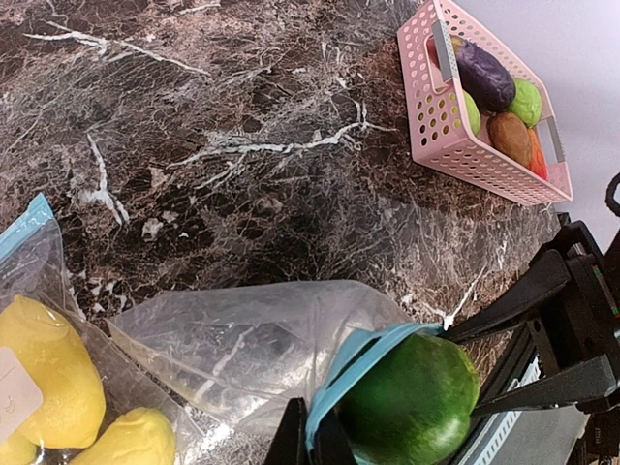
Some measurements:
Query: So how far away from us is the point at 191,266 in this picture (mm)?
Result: 213 mm
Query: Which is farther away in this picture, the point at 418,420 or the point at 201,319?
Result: the point at 201,319
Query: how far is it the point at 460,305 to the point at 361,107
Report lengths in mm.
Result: 234 mm
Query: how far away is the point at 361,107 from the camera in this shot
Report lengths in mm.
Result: 309 mm
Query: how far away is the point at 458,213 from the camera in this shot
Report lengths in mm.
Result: 351 mm
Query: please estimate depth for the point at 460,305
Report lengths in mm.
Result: 329 mm
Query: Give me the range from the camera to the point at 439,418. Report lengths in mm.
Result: 80 mm
